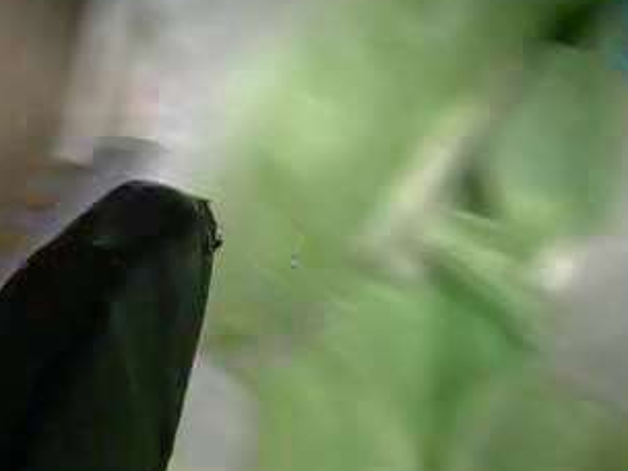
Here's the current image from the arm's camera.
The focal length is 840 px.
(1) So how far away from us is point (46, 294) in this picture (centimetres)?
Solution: approx. 7.4 cm
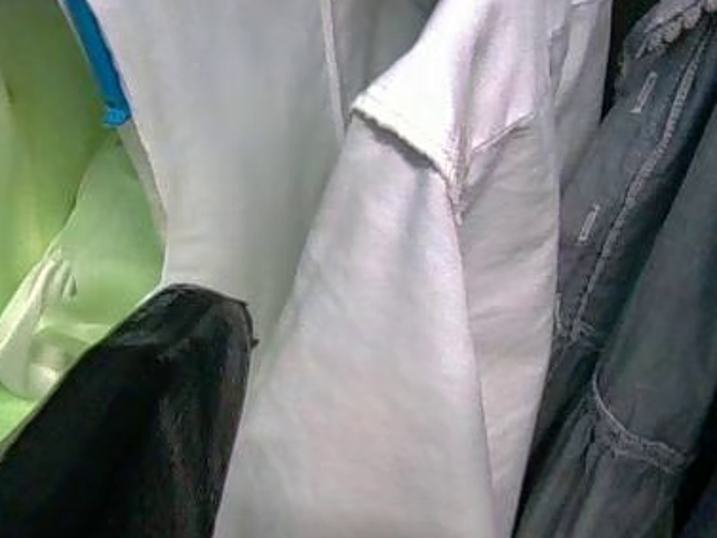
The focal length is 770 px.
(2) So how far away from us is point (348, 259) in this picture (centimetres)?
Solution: approx. 17.1 cm
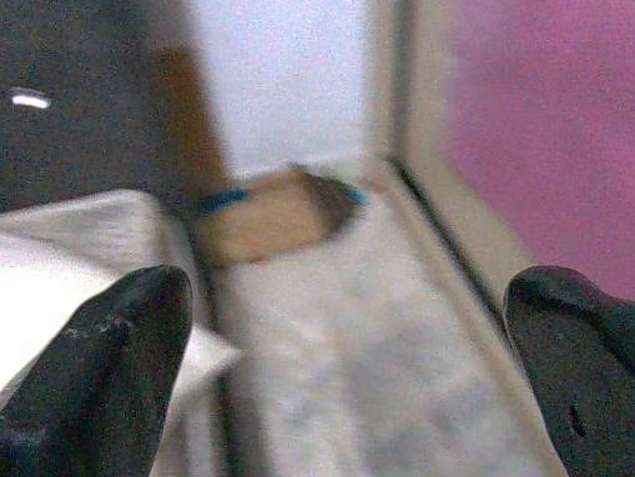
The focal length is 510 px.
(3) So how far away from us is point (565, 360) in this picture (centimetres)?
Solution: approx. 8.0 cm
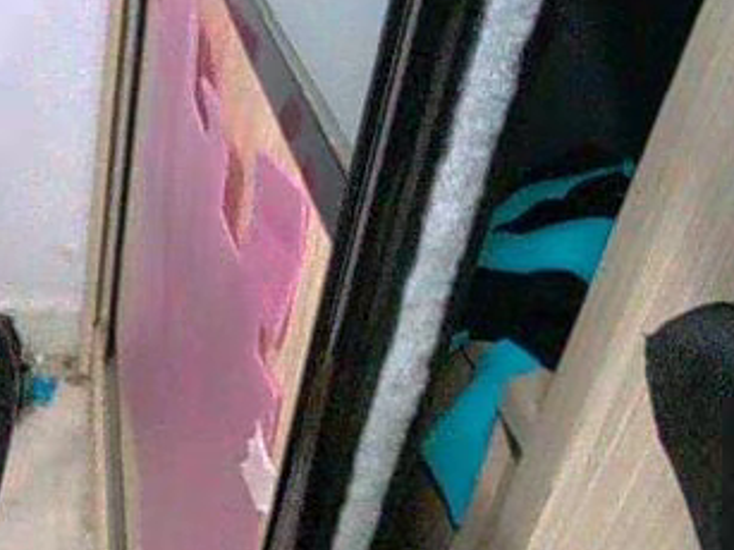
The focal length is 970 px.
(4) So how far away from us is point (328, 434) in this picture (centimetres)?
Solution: approx. 30.4 cm
